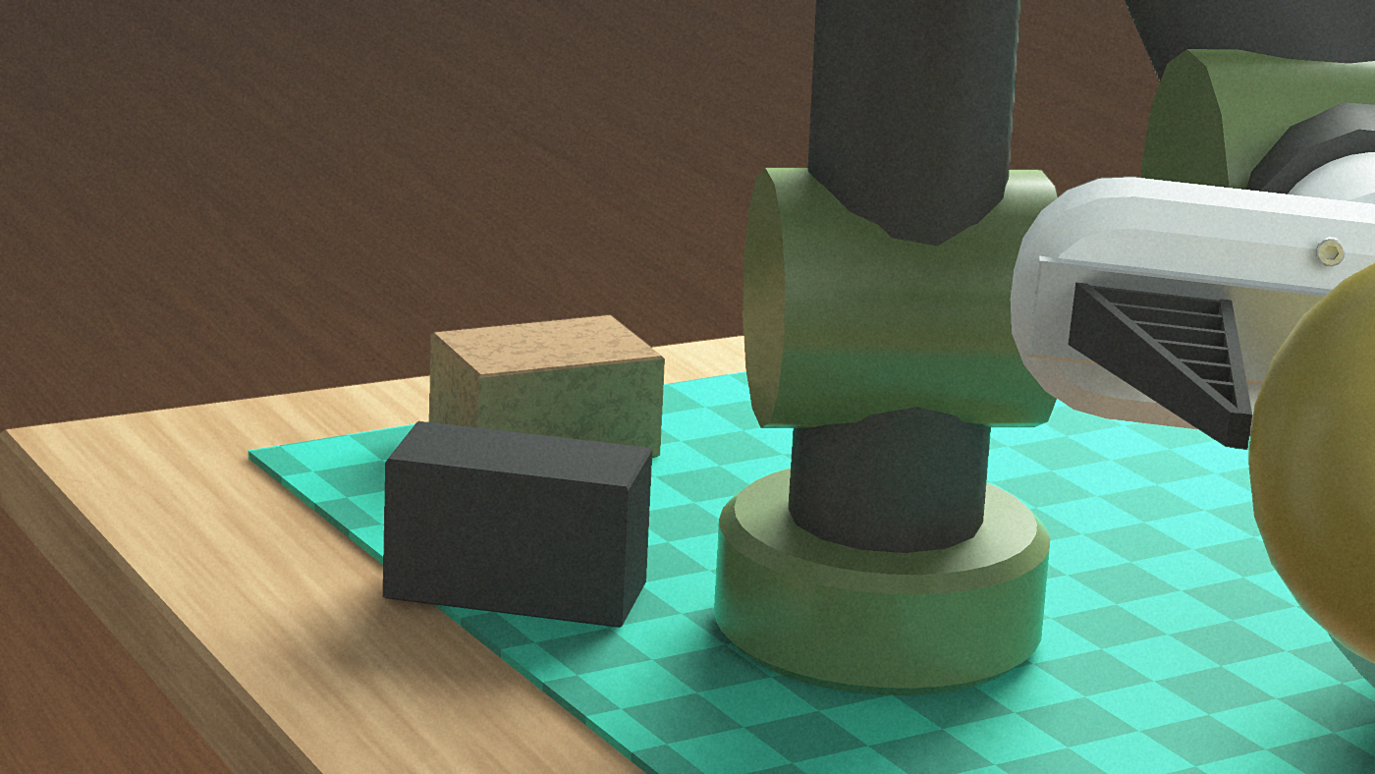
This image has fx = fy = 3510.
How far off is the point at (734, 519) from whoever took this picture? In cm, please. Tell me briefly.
Close to 95.8 centimeters.
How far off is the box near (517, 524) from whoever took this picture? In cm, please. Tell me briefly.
Close to 96.5 centimeters.
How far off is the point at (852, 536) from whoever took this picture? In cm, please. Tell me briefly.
Close to 94.0 centimeters.
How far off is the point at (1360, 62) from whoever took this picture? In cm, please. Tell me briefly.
Close to 75.9 centimeters.
